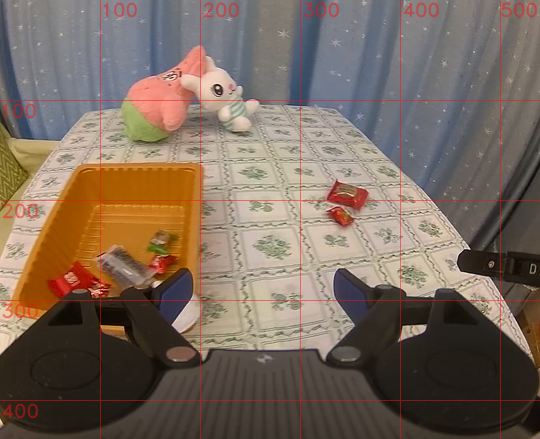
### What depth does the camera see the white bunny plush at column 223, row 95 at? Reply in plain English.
The range from the camera to the white bunny plush at column 223, row 95 is 22.3 inches.

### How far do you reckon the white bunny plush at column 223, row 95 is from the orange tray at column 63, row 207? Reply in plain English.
The distance from the white bunny plush at column 223, row 95 to the orange tray at column 63, row 207 is 15.8 inches.

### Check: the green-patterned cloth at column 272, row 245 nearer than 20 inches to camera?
Yes

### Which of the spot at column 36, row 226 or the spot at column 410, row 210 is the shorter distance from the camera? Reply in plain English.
For the spot at column 36, row 226 versus the spot at column 410, row 210, closer to the camera is the spot at column 36, row 226.

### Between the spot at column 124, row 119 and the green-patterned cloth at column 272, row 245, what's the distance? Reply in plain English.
Going straight from the spot at column 124, row 119 to the green-patterned cloth at column 272, row 245 covers 16.6 inches.

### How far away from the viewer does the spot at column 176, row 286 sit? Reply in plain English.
Looking through the camera, the spot at column 176, row 286 is about 4.7 inches away.

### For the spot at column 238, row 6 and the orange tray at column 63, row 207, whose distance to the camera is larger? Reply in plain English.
For the spot at column 238, row 6 versus the orange tray at column 63, row 207, the deeper object is the spot at column 238, row 6.

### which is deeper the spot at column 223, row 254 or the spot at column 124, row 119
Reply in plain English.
Of the spot at column 223, row 254 and the spot at column 124, row 119, the more remote from the camera is the spot at column 124, row 119.

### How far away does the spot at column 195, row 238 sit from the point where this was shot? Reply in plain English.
The spot at column 195, row 238 sits 12.3 inches from the camera.

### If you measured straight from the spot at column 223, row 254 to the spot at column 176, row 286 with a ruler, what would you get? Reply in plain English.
A string stretched from the spot at column 223, row 254 to the spot at column 176, row 286 would measure 10.4 inches.

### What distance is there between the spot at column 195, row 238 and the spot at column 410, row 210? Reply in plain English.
Taking depth into account, the spot at column 195, row 238 and the spot at column 410, row 210 are 16.0 inches apart.

